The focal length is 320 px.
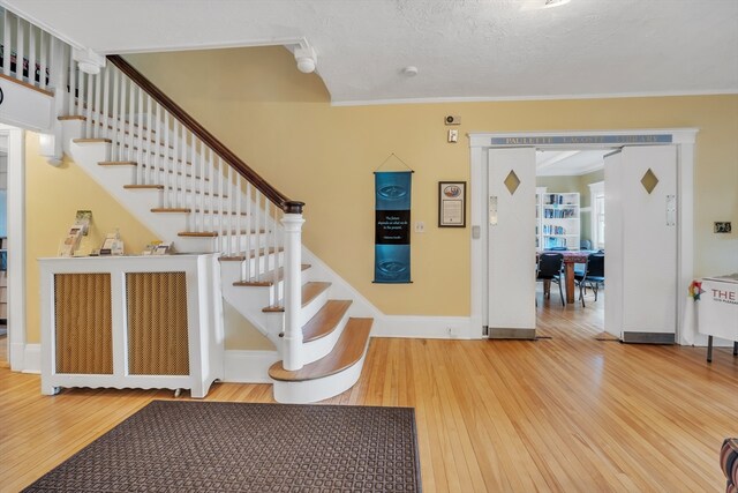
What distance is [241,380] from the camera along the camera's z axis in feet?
8.40

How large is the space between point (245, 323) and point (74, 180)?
197 centimetres

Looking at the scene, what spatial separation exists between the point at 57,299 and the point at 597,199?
30.6ft

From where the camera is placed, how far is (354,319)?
3.57 metres

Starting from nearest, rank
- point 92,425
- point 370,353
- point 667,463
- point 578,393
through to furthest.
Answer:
1. point 667,463
2. point 92,425
3. point 578,393
4. point 370,353

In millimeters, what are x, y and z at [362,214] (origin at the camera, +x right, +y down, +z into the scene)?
(-73, -371, 3619)

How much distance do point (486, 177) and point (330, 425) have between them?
116 inches

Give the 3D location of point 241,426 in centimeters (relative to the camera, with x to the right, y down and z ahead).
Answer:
(-79, 112, 196)

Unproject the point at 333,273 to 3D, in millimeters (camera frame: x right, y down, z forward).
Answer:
(-411, 310, 3678)

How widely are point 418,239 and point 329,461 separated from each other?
2.41 meters

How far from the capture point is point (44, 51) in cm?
263

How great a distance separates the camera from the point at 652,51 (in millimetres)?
2648

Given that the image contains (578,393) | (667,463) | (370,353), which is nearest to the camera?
(667,463)

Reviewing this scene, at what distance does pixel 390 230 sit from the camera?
3.60 m

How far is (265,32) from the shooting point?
7.90 feet

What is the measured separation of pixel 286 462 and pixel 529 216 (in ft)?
10.7

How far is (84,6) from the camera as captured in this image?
2.14 m

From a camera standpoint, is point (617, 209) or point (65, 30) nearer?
point (65, 30)

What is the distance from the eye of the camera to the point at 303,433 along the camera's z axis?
1.88 metres

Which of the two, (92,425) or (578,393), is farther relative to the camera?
(578,393)

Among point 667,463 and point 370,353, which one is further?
point 370,353

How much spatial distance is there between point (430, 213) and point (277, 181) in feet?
5.98

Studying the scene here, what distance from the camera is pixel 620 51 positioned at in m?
2.64
